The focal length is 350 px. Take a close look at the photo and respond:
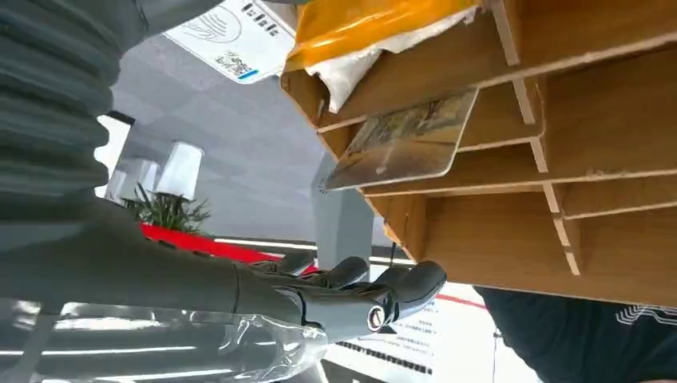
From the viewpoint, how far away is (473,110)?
0.16m

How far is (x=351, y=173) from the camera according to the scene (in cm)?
14.3

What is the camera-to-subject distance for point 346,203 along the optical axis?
1.59 meters

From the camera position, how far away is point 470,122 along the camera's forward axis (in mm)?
158

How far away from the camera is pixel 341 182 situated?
0.14 m

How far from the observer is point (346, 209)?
1577 millimetres

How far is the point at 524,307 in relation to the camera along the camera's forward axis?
64.1 cm

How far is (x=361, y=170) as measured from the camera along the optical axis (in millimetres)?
140
